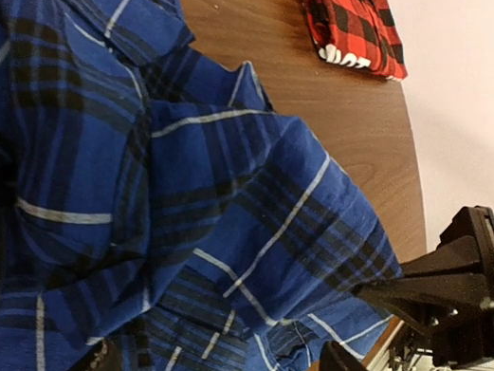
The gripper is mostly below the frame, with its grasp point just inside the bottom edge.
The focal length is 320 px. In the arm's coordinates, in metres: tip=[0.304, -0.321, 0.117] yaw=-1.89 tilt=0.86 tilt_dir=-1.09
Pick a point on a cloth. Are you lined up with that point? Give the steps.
Cloth: at (114, 185)
Spot straight below the gripper: (109, 305)
Error right in the picture ≈ -0.019 m
Error up in the picture ≈ 0.060 m
Picture right, in the arm's axes = (cos(yaw), sin(yaw)) = (cos(-1.89), sin(-1.89)) = (-0.314, -0.949)
Picture up, in the arm's axes = (-sin(yaw), cos(yaw)) = (0.949, -0.314)
Move = error right * picture right + error up * picture up = -0.019 * (-0.314, -0.949) + 0.060 * (0.949, -0.314) = (0.063, -0.001) m
Goal = tip + move = (0.304, -0.321) + (0.063, -0.001) = (0.367, -0.322) m
Length of the move = sqrt(0.063^2 + (-0.001)^2) = 0.063 m
Lined up (within 0.02 m)? 0.063 >= 0.02, so no
